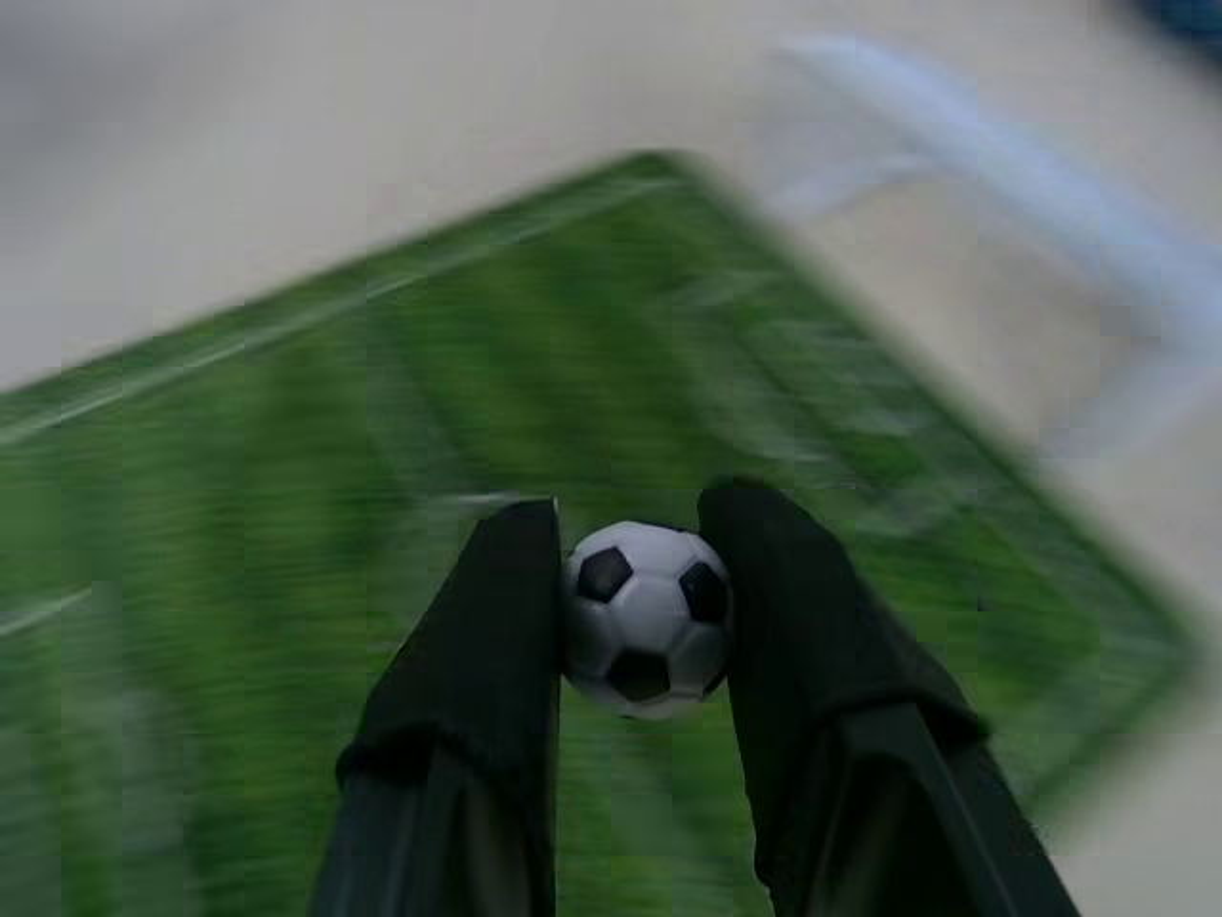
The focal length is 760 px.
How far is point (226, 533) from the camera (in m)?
0.166
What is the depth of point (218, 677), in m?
0.149
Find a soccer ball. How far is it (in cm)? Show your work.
Position in the image: (646, 587)
Endpoints: (648, 526), (648, 717)
Size in pixels = 717 - 526 = 191 px
True size ≈ 2.1 cm
Depth = focal length · true size / size in pixels = 760 · 2.1 / 191 = 8.4 cm
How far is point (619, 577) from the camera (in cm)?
8.2
